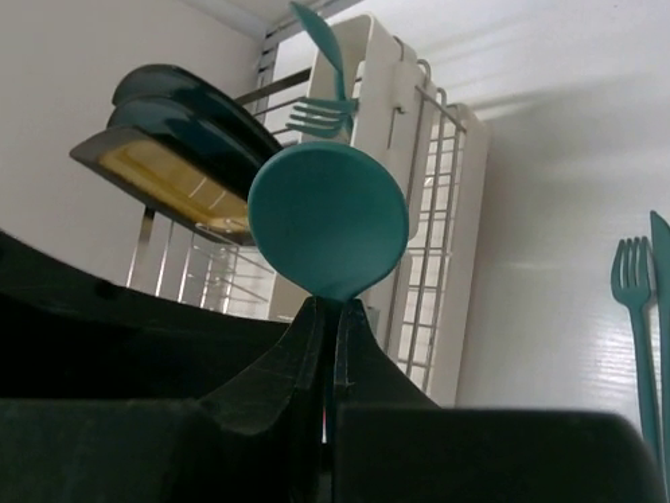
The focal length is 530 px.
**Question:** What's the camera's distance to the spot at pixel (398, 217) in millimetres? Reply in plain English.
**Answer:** Maybe 132 millimetres.

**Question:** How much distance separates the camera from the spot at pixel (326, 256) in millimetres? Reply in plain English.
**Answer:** Around 139 millimetres.

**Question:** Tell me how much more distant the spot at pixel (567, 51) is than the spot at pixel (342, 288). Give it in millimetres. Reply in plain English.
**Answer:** It's 269 millimetres deeper.

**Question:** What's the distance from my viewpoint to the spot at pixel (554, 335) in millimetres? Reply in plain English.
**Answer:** Approximately 371 millimetres.

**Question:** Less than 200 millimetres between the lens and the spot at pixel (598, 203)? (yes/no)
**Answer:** No

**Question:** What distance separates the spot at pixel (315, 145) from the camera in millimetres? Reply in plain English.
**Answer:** I'd say 128 millimetres.

